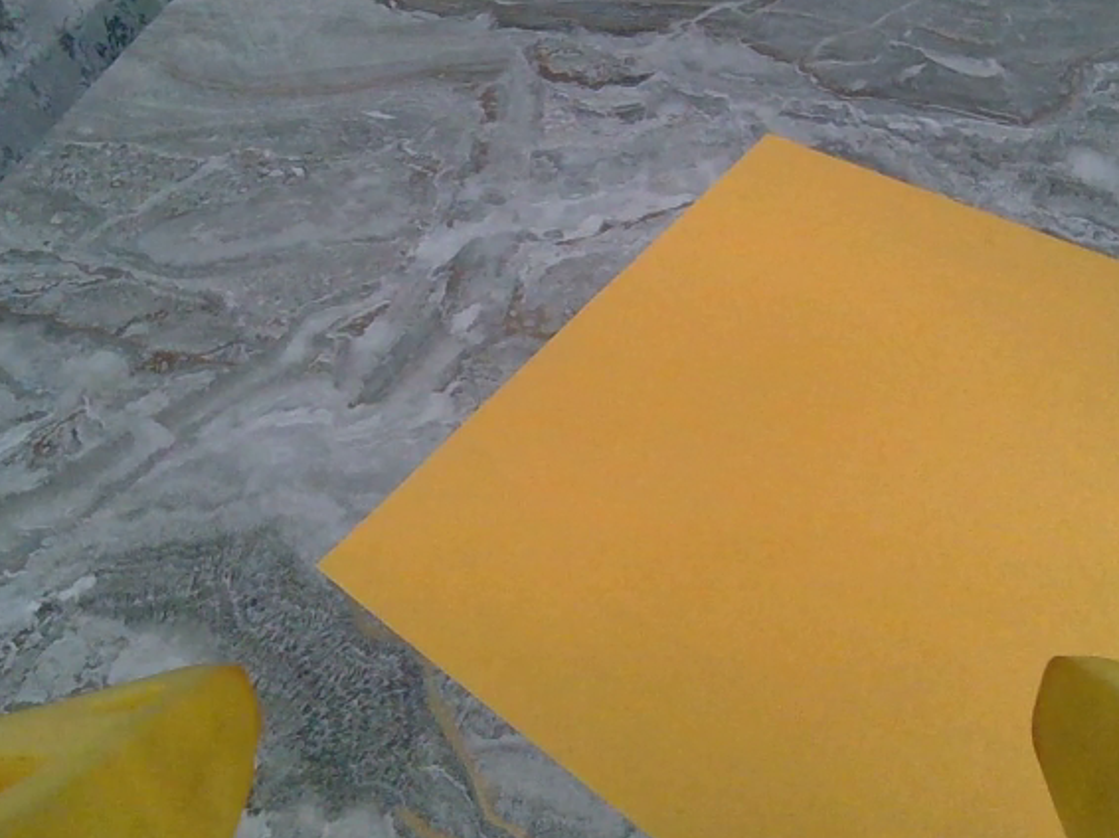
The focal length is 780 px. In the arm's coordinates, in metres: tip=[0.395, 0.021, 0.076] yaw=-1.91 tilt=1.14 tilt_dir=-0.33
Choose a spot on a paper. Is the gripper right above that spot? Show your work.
Paper: pixel (859, 532)
Spot straight below the gripper: (648, 820)
Offset right in the image ≈ 0.048 m
Offset up in the image ≈ 0.057 m
Image right, in the arm's axes = (cos(yaw), sin(yaw)) = (cos(-1.91), sin(-1.91)) = (-0.333, -0.943)
Image up, in the arm's axes = (-sin(yaw), cos(yaw)) = (0.943, -0.333)
Move = offset right × image right + offset up × image up = 0.048 × (-0.333, -0.943) + 0.057 × (0.943, -0.333) = (0.038, -0.064) m
Target = tip + move = (0.395, 0.021) + (0.038, -0.064) = (0.433, -0.043) m
Length of the move = √(0.038² + (-0.064)²) = 0.074 m
Lined up (within 0.02 m)? 0.074 ≥ 0.02, so no
